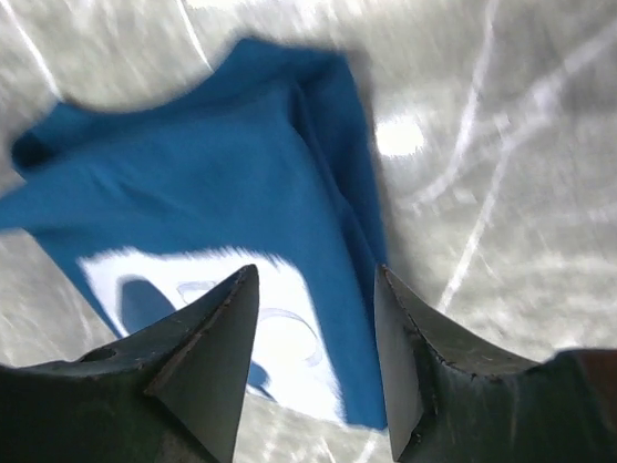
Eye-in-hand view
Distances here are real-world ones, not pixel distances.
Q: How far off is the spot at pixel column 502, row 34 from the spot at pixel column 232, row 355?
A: About 151 mm.
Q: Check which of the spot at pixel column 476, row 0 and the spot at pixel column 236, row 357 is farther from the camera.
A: The spot at pixel column 476, row 0.
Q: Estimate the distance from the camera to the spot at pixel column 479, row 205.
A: About 206 mm.
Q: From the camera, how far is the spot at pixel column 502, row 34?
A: About 162 mm.
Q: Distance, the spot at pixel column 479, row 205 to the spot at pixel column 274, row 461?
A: About 353 mm.
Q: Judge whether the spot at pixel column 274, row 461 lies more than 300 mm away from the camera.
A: Yes.
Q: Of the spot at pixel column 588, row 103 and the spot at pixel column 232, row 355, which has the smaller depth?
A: The spot at pixel column 232, row 355.
